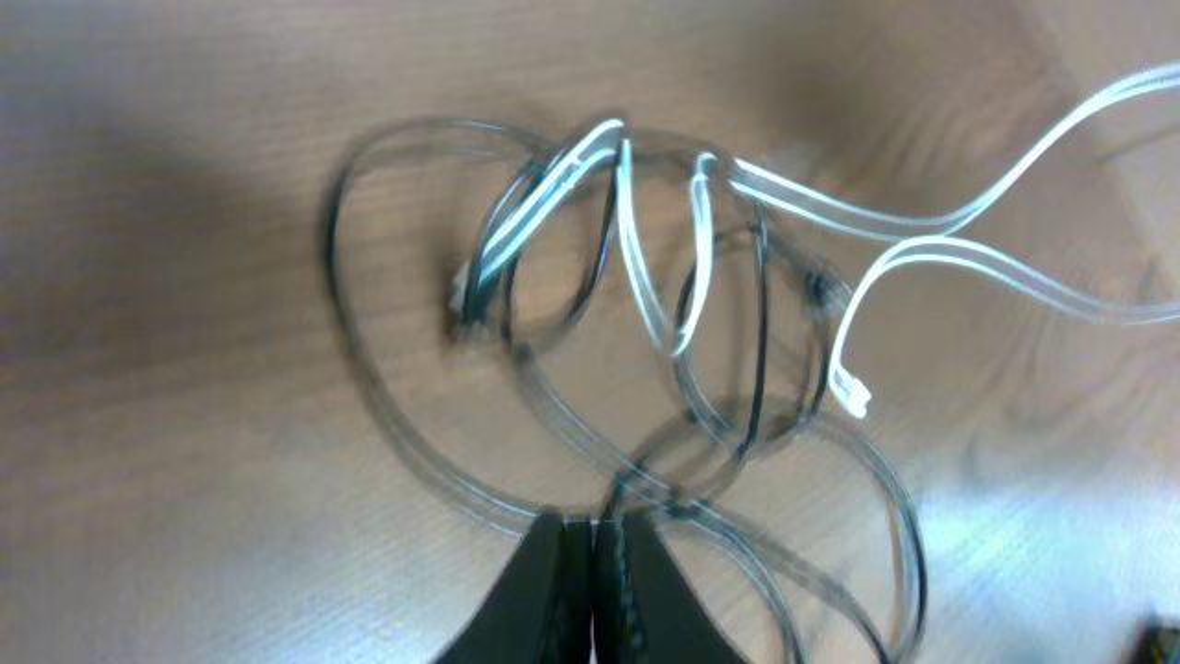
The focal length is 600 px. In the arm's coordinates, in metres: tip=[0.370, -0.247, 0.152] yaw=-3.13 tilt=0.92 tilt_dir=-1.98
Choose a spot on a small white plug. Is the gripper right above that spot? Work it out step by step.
Small white plug: pixel (852, 391)
Going straight down, the gripper lands at: (394, 548)
Error right in the image ≈ 0.261 m
Error up in the image ≈ 0.094 m
Image right, in the arm's axes = (cos(yaw), sin(yaw)) = (cos(-3.13), sin(-3.13)) = (-1.000, -0.012)
Image up, in the arm's axes = (-sin(yaw), cos(yaw)) = (0.012, -1.000)
Move = error right × image right + error up × image up = 0.261 × (-1.000, -0.012) + 0.094 × (0.012, -1.000) = (-0.260, -0.097) m
Goal = tip + move = (0.370, -0.247) + (-0.260, -0.097) = (0.110, -0.344) m
Length of the move = √((-0.260)² + (-0.097)²) = 0.278 m
Lined up (within 0.02 m)? 0.278 ≥ 0.02, so no
